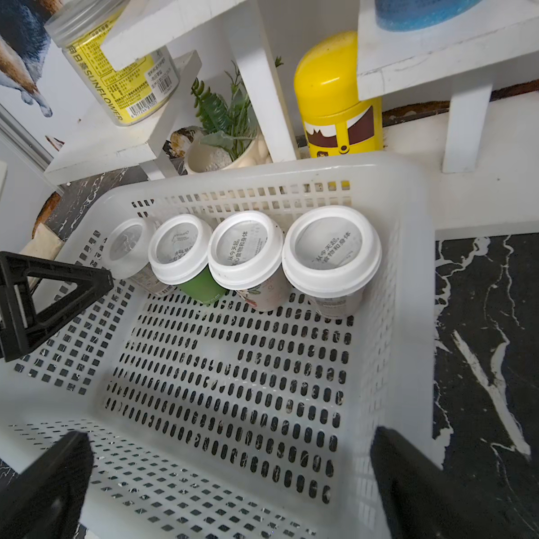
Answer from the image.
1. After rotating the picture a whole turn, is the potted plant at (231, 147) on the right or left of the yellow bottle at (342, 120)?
Left
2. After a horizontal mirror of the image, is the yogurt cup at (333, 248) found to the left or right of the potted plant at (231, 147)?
Left
